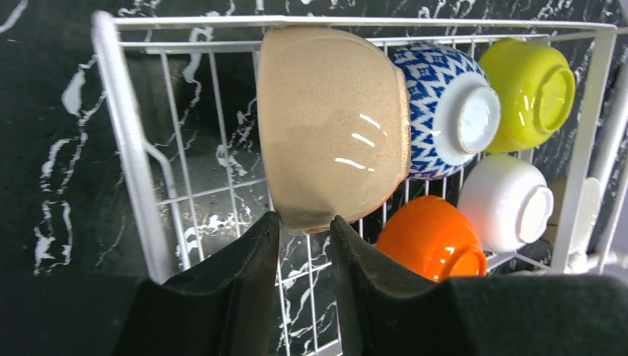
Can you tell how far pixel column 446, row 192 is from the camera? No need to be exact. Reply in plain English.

The camera sees pixel column 446, row 192 at a depth of 36 centimetres.

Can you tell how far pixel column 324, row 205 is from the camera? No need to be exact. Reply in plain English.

The camera sees pixel column 324, row 205 at a depth of 15 centimetres.

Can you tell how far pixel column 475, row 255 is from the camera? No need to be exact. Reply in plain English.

The camera sees pixel column 475, row 255 at a depth of 27 centimetres.

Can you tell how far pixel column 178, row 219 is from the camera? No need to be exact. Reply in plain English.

The camera sees pixel column 178, row 219 at a depth of 24 centimetres.

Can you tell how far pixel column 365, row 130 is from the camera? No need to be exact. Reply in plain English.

The camera sees pixel column 365, row 130 at a depth of 14 centimetres.

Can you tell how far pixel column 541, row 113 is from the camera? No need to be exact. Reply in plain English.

The camera sees pixel column 541, row 113 at a depth of 28 centimetres.

